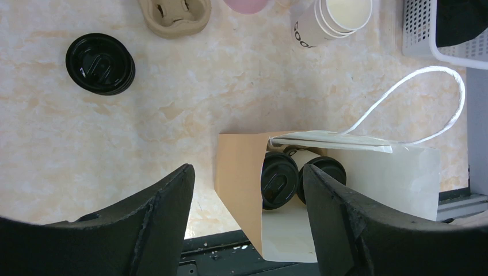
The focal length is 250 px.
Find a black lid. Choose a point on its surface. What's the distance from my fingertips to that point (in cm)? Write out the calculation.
Where the fingertips would meet: pixel (248, 170), depth ≈ 14.9 cm
Black lid: pixel (100, 67), depth ≈ 38.9 cm
Forward = object depth − fingertip depth = 38.9 − 14.9 = 24.0 cm
Right of the fingertips ≈ -23.2 cm
Down from the fingertips ≈ -13.1 cm
Distance = √(forward² + right² + down²) = √(24.0² + (-23.2)² + (-13.1)²) = 35.9 cm
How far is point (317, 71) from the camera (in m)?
0.54
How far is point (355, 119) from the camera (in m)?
0.57
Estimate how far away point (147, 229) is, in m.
0.08
